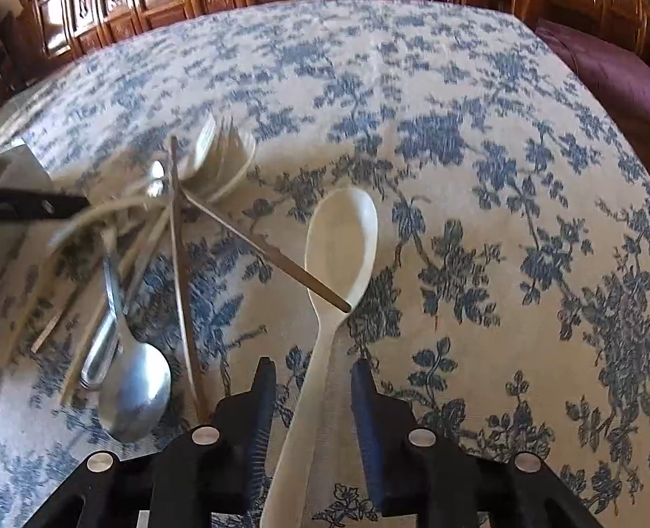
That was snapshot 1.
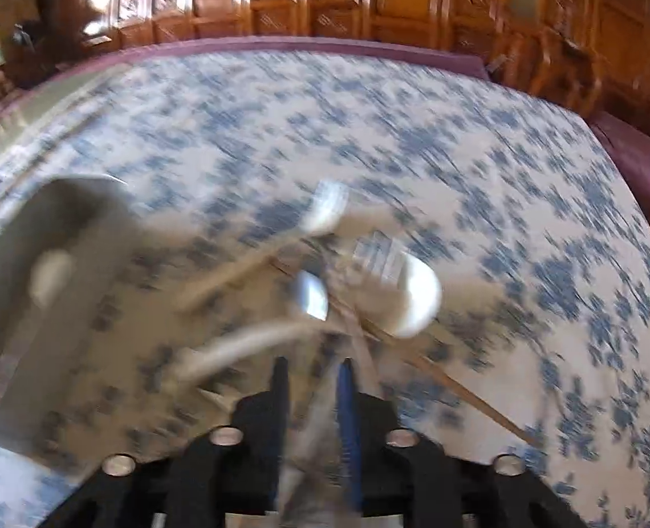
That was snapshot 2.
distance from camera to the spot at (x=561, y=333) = 21 cm
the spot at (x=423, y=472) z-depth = 6 cm
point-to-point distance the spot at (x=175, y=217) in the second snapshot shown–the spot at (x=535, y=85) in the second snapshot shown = 72 cm
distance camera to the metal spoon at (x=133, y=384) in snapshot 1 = 13 cm
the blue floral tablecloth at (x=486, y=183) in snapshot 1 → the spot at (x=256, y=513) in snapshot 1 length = 21 cm
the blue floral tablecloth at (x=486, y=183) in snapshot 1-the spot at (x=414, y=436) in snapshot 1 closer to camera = the spot at (x=414, y=436) in snapshot 1
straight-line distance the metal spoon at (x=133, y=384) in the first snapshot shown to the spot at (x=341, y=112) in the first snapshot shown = 23 cm
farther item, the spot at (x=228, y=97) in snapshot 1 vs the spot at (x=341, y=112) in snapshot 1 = the spot at (x=228, y=97) in snapshot 1
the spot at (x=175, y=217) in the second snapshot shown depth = 28 cm
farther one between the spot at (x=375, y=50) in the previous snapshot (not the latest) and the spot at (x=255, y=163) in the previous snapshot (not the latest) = the spot at (x=375, y=50) in the previous snapshot (not the latest)
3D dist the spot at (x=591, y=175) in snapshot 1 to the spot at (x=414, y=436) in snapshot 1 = 23 cm
